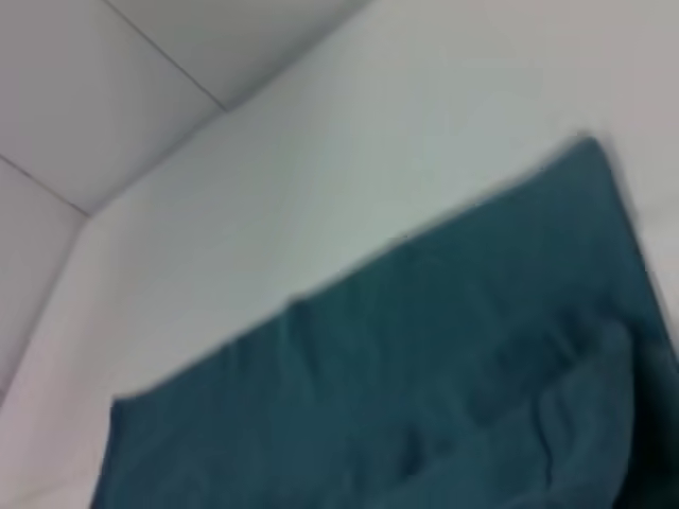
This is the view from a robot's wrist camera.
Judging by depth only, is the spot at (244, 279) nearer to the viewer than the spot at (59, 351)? Yes.
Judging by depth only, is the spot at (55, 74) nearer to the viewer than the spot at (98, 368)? No.
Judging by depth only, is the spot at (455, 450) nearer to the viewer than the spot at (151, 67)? Yes.
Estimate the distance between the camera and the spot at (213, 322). Estimated at 65.4 cm.
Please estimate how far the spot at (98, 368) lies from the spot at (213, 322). The distance is about 23.1 cm.
